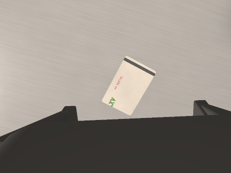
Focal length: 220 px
1. Determine how far the end effector tips are from the card @ (128, 85).
222 mm
